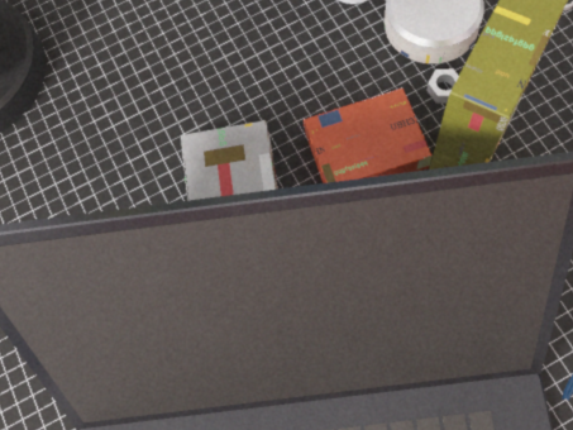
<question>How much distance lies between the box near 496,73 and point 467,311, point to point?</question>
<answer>15 cm</answer>
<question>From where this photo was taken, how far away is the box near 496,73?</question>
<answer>39 cm</answer>
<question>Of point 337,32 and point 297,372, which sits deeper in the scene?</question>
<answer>point 337,32</answer>
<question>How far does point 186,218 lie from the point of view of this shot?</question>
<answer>36 cm</answer>
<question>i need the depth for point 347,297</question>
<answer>41 cm</answer>
